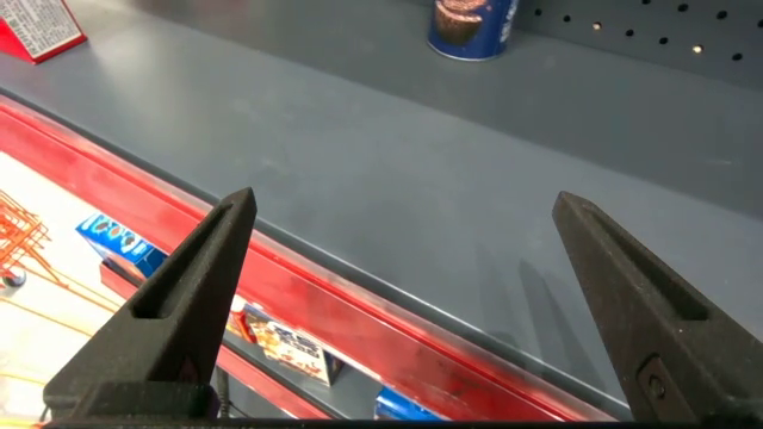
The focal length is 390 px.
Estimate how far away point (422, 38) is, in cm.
33.5
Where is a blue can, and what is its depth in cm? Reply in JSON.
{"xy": [470, 29], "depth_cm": 30.6}
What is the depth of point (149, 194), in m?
0.224
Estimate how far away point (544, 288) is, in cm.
20.3
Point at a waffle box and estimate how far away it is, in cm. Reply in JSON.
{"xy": [290, 347], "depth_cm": 49.2}
